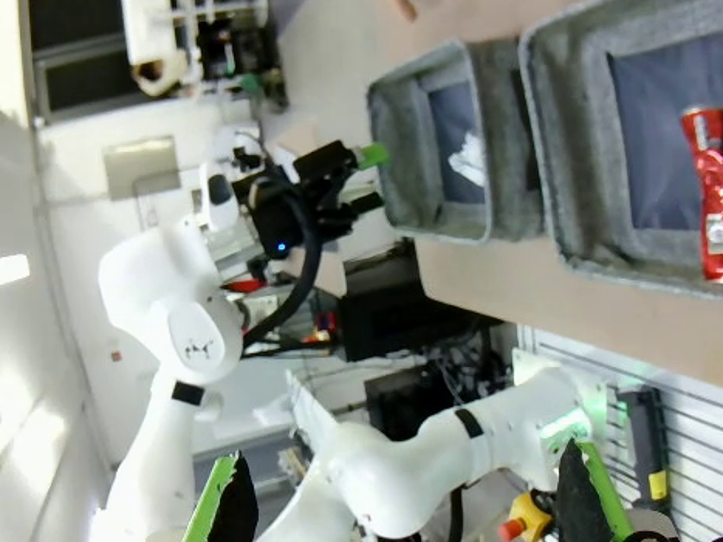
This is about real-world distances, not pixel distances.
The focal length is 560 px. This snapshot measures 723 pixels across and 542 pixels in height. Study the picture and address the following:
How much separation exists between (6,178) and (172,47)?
6.378 feet

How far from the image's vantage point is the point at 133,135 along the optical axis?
18.483 feet

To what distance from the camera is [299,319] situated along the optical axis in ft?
7.310

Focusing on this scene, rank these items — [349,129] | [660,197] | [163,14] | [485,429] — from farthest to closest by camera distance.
[163,14] > [349,129] > [485,429] > [660,197]

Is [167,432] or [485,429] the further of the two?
[485,429]

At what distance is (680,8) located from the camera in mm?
364

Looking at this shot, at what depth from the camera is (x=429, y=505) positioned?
27.75 inches

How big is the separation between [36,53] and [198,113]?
6.488 feet

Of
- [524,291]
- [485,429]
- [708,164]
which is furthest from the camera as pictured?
[485,429]

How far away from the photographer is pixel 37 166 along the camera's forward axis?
17.189 feet

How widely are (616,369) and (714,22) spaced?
529 mm

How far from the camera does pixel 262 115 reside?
586.5cm

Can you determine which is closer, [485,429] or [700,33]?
[700,33]

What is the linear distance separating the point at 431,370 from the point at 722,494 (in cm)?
243.7

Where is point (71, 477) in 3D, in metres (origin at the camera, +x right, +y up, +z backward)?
(-2.289, -1.590, -3.857)

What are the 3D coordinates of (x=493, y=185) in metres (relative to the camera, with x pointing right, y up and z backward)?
(0.133, 0.089, -0.564)

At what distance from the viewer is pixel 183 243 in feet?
1.911

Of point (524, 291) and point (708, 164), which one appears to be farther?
point (524, 291)

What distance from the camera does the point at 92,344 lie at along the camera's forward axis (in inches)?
221.12

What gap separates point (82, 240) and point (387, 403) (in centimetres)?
414.6

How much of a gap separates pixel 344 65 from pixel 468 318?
6.685ft

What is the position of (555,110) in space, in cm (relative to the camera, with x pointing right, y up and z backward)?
(17.3, 14.6, -47.9)

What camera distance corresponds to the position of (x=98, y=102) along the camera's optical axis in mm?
5439
